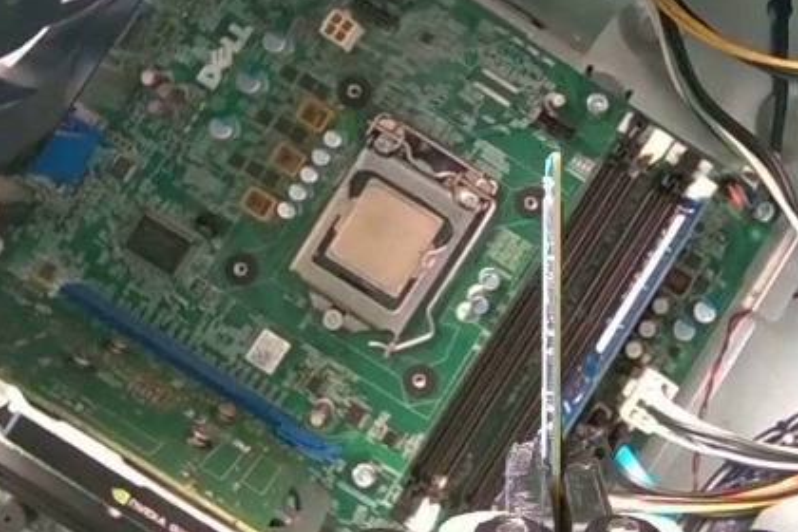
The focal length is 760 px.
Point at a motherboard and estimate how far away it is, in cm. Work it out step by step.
Pixel: (249, 295)
Edge pixels: (58, 519), (544, 52)
Apparent size = √((544 − 58)² + (519 − 52)²) = 674 px
Physical size ≈ 23.4 cm
Depth = focal length × physical size / apparent size = 760 × 23.4 / 674 = 26.4 cm
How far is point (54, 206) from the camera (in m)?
0.27
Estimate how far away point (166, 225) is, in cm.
26.7
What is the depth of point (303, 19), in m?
0.27
